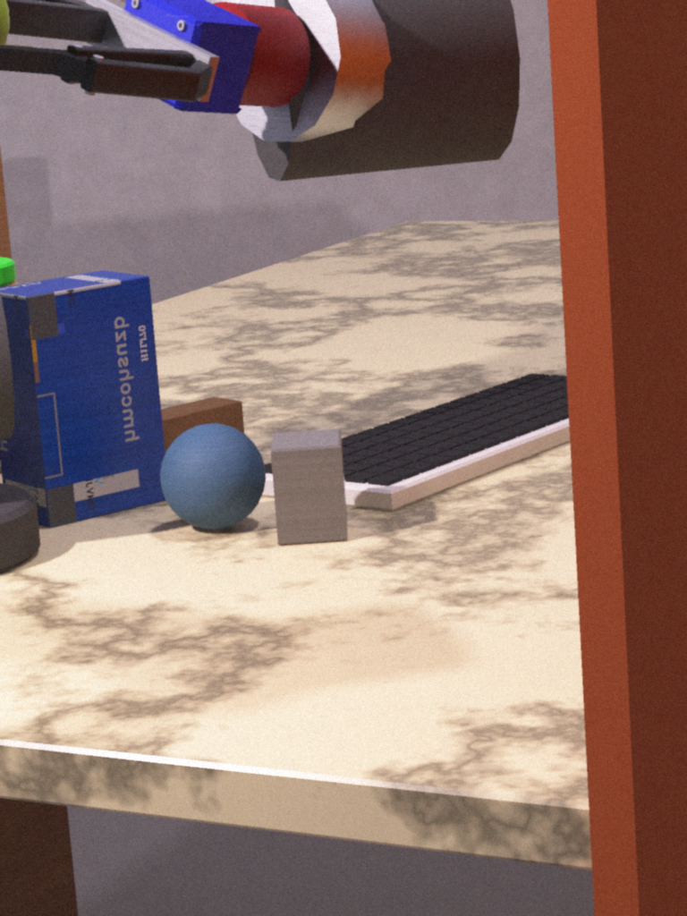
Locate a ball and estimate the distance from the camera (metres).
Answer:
(213, 476), 1.487 metres

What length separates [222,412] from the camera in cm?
164.6

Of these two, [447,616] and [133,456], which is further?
[133,456]

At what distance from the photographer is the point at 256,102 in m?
1.16

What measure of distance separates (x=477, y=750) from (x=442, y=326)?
3.809 feet

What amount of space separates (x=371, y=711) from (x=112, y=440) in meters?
0.48

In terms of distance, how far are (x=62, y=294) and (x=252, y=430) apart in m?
0.31

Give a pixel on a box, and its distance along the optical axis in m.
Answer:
(83,395), 1.559 m

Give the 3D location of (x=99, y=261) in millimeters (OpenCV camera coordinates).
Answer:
(-511, -411, 5040)

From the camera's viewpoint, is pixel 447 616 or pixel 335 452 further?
pixel 335 452

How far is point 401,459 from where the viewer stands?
1.61 metres

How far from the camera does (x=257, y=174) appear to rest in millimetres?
5052

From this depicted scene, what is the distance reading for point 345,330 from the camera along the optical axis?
2.23 meters

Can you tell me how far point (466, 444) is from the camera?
1.64m

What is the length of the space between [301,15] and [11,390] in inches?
14.42

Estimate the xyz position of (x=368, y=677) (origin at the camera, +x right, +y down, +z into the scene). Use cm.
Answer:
(1.2, 11.0, 120.3)

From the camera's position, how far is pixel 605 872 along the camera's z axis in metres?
1.00

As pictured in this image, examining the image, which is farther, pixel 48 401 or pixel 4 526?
pixel 48 401

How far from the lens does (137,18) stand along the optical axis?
44.18 inches
